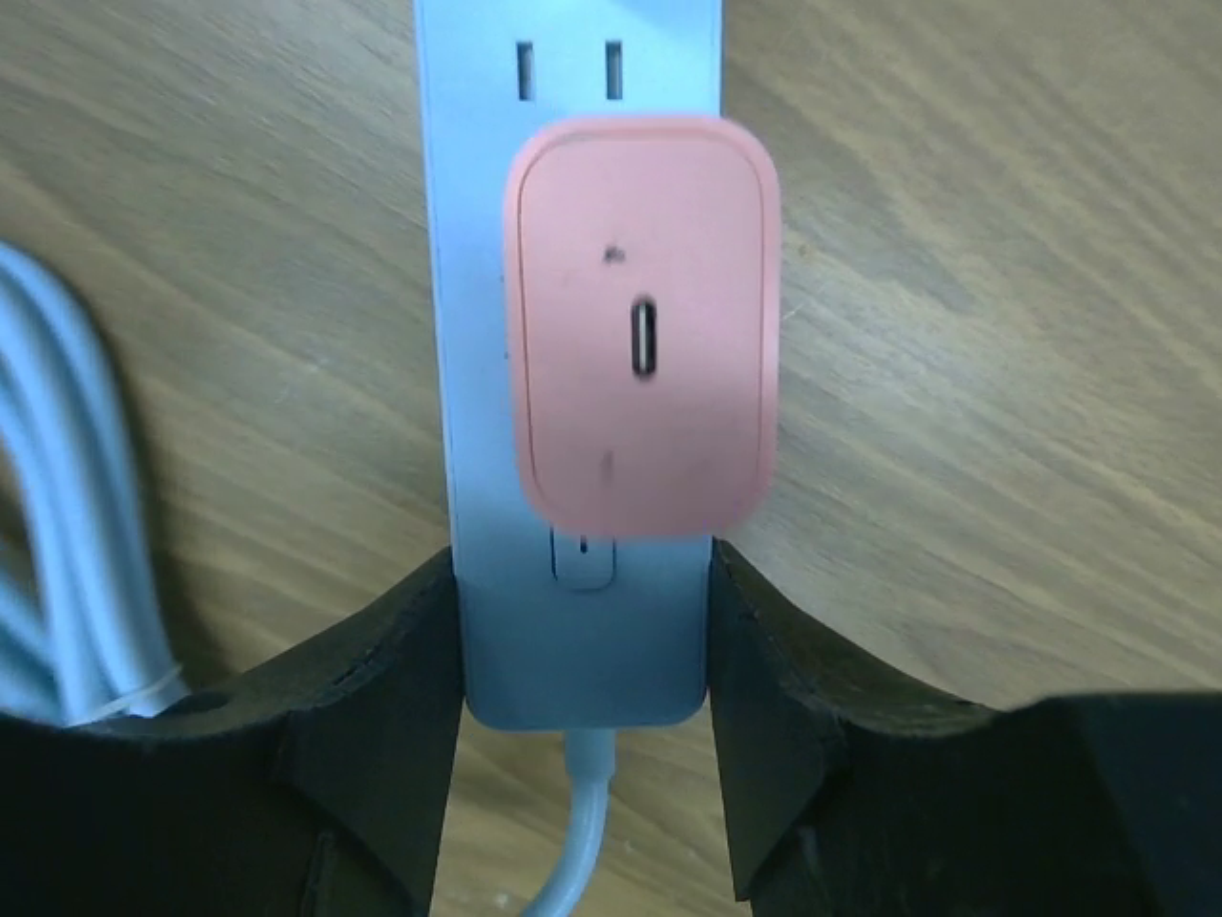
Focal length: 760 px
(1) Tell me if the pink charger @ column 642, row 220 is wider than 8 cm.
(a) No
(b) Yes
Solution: (a)
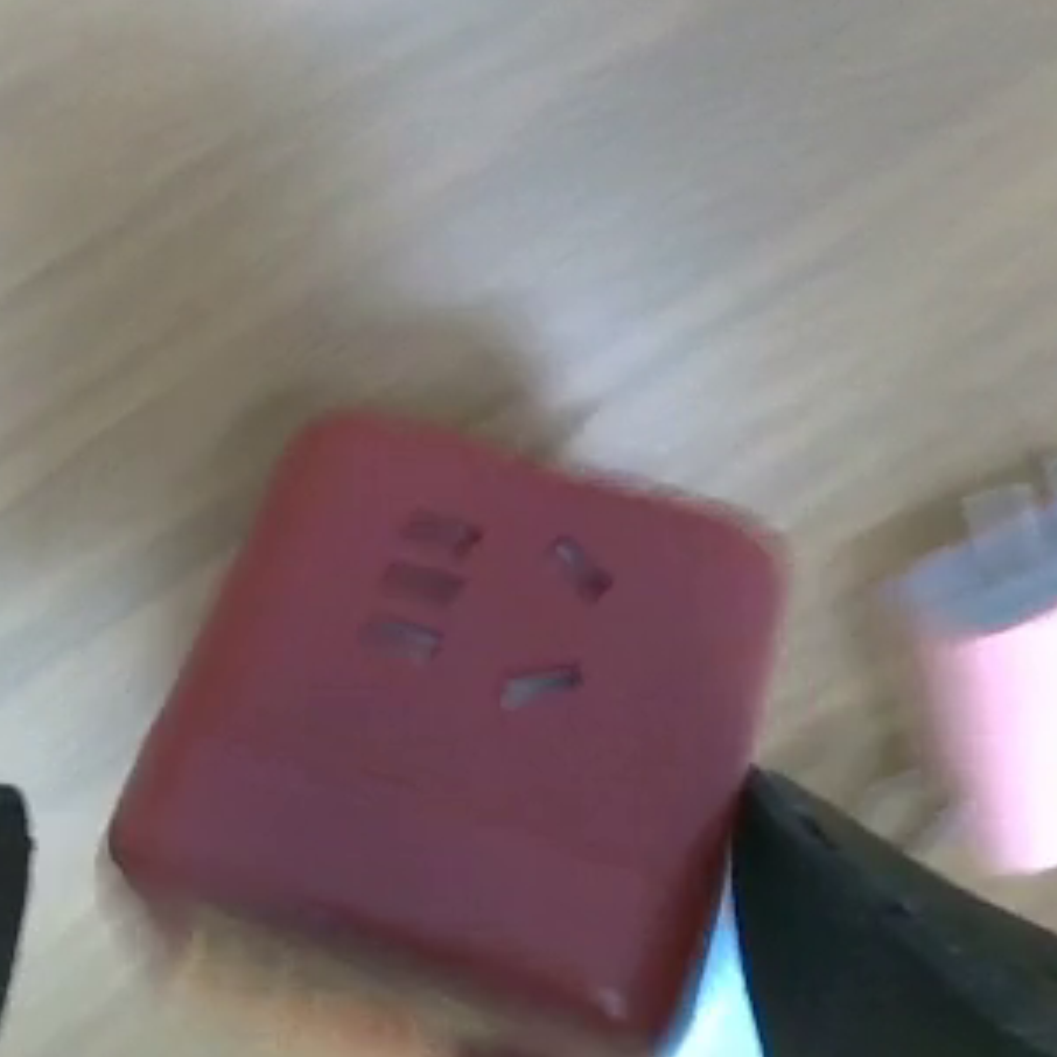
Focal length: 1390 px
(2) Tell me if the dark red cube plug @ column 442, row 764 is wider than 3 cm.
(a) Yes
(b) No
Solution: (a)
